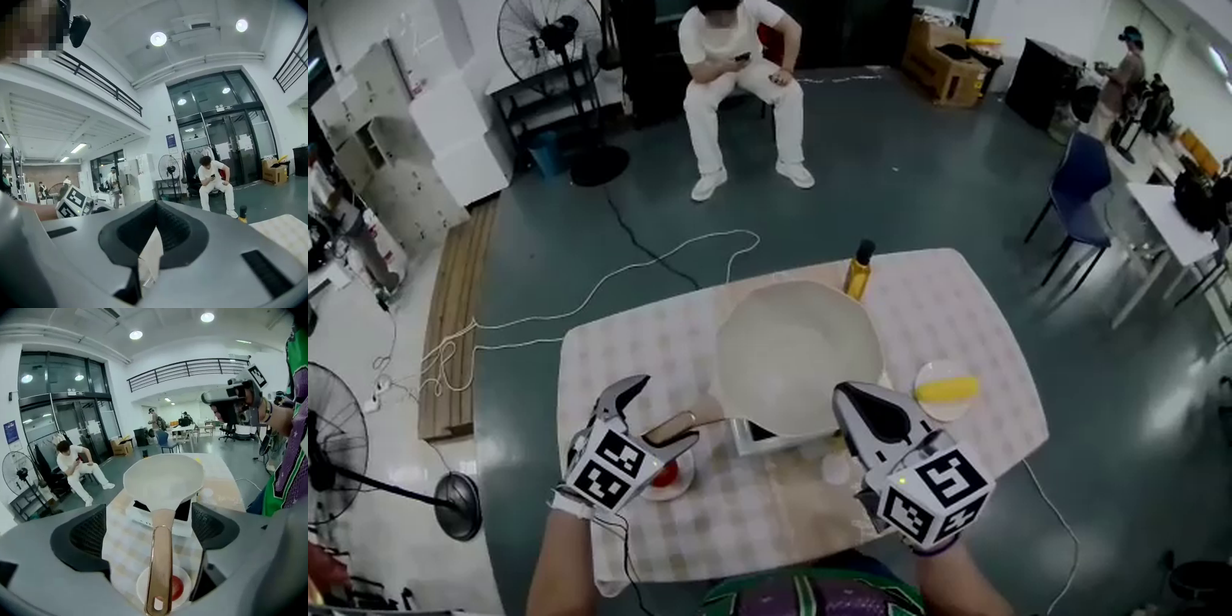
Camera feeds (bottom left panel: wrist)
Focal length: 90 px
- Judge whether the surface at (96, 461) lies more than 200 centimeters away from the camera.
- yes
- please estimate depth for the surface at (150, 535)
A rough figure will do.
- 31 centimeters
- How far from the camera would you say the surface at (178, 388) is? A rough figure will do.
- 379 centimeters
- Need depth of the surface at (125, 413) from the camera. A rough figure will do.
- 439 centimeters
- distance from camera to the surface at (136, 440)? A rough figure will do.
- 476 centimeters
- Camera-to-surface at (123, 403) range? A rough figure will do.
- 416 centimeters
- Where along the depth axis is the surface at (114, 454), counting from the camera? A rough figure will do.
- 398 centimeters
